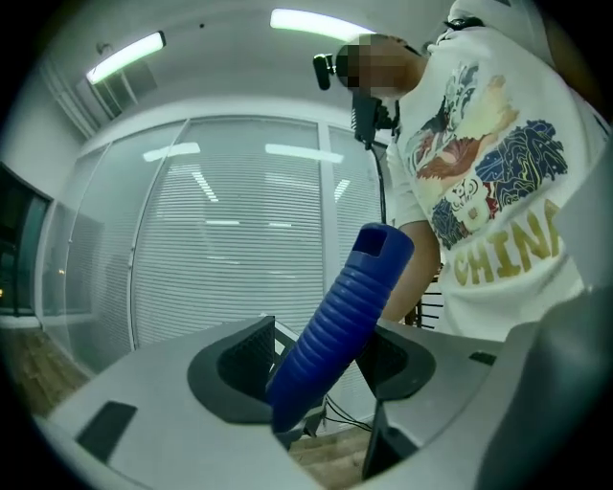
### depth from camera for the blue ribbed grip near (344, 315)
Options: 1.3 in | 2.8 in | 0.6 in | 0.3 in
2.8 in

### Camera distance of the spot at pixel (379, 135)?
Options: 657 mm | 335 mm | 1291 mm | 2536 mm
1291 mm

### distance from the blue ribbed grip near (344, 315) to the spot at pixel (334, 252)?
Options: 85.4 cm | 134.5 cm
85.4 cm

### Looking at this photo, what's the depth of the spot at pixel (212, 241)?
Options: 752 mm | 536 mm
752 mm

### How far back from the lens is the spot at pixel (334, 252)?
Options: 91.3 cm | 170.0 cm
91.3 cm

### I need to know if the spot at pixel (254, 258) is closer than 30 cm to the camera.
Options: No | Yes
No

